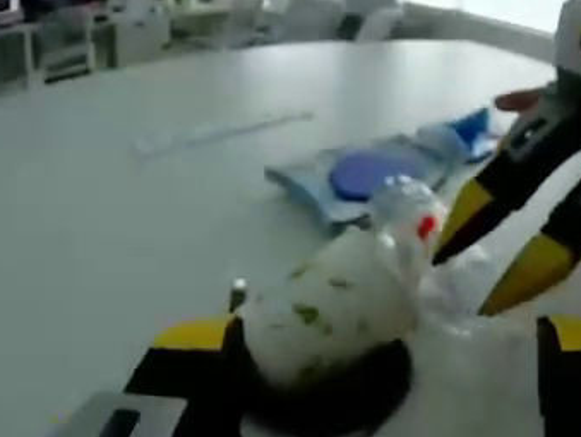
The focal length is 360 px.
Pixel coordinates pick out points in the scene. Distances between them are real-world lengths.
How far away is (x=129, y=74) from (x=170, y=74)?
128 millimetres

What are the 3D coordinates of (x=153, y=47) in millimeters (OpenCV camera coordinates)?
(-1241, -1351, 2689)

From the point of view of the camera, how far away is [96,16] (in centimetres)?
236.0

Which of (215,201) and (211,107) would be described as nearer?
(215,201)

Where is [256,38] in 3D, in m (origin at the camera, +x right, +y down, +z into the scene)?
(-0.322, -1.341, 2.546)

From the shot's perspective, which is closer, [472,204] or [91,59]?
[472,204]

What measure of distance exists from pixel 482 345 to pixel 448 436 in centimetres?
7.5

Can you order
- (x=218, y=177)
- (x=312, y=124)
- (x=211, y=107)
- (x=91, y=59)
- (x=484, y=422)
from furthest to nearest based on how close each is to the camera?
(x=91, y=59) > (x=211, y=107) > (x=312, y=124) > (x=218, y=177) > (x=484, y=422)

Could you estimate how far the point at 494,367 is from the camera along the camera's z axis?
0.20 meters

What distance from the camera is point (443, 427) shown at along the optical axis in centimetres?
16.8

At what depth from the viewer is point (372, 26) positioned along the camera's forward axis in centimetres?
133.5

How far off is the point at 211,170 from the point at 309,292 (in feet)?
0.90

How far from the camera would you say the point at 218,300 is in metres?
0.26

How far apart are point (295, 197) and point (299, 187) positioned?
33 mm

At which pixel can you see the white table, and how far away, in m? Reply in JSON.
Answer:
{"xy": [83, 228], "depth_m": 0.319}

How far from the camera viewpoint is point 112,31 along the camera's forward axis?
2476 millimetres

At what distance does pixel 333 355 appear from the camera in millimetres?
171

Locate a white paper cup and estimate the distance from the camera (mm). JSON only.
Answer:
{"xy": [326, 309], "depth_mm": 169}

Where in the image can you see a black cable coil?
[333,407]

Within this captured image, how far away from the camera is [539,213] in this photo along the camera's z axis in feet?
1.09

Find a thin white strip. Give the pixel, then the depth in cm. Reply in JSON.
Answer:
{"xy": [223, 132], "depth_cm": 50.5}
